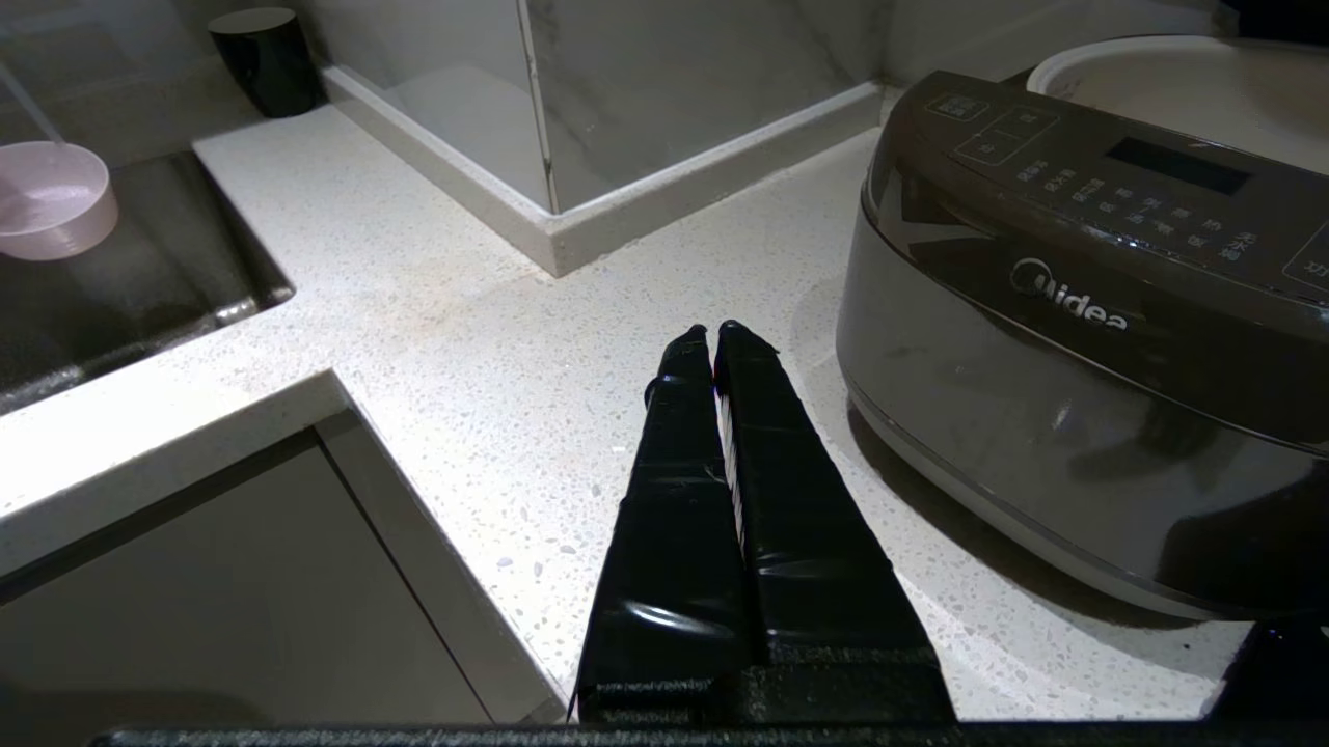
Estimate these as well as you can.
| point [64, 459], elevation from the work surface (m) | 0.00 |
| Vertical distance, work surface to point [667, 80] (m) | 0.11 |
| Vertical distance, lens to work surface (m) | 0.31 |
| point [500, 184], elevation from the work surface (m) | 0.04 |
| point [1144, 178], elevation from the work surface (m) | 0.19 |
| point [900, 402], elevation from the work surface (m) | 0.08 |
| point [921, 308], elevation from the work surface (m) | 0.13 |
